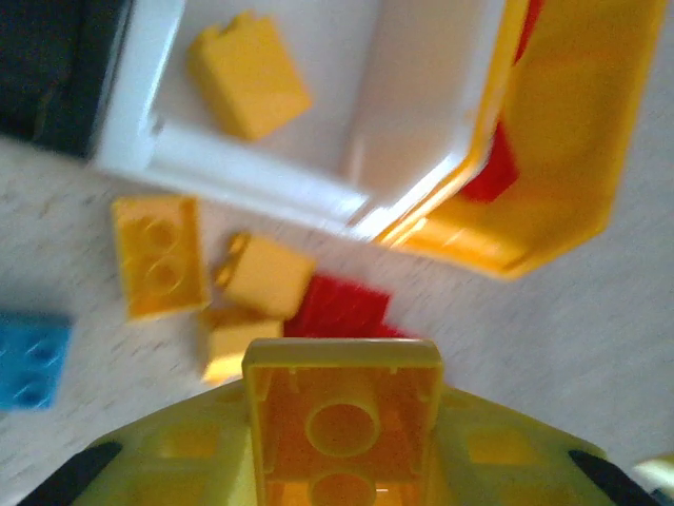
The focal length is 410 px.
Looking at the black container at 53,73 and the white container at 243,170, the camera sits closer to the black container.
Out of the yellow lego at 342,423 and point 185,303, closest to the camera is the yellow lego at 342,423.
The estimated depth of point 638,153 from the camera is 386 millimetres.
Given point 318,345 and point 462,231, the farther one from the lens is point 462,231.
Point 521,113 appears at a camera distance of 275 millimetres.
The distance from the yellow lego at 342,423 to the white container at 243,170 is 108 millimetres.
Point 590,47 lies at roughly 244 millimetres from the camera.
